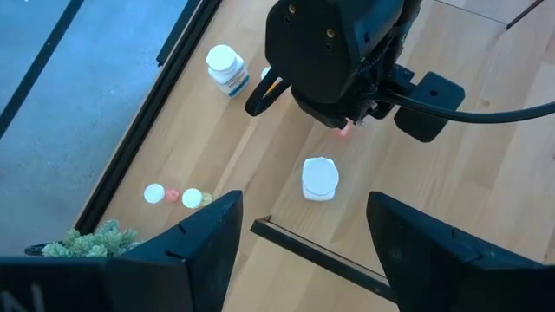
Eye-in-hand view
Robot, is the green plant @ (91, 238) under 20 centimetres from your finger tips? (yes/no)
no
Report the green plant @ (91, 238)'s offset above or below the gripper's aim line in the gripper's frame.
15.2 centimetres down
